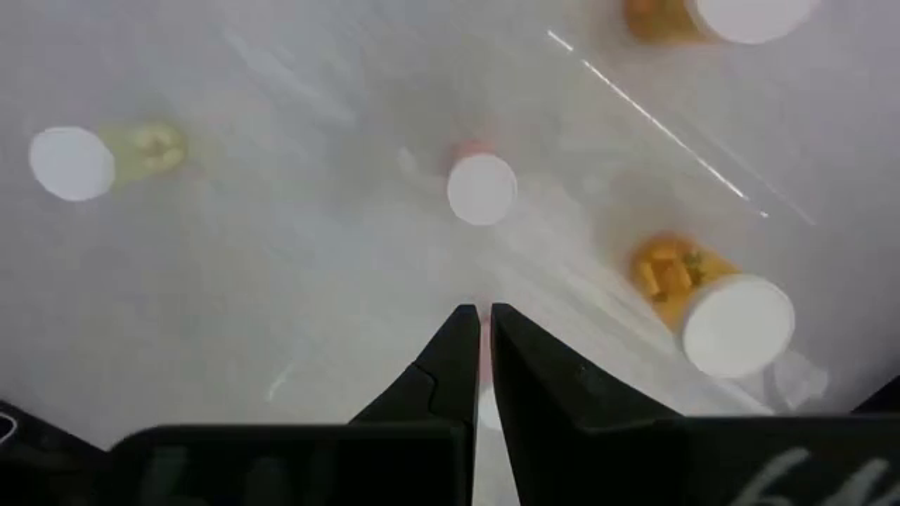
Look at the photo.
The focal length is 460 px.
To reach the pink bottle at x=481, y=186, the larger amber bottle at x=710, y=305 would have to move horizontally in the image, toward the left.
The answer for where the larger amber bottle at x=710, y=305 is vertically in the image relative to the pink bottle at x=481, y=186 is down.
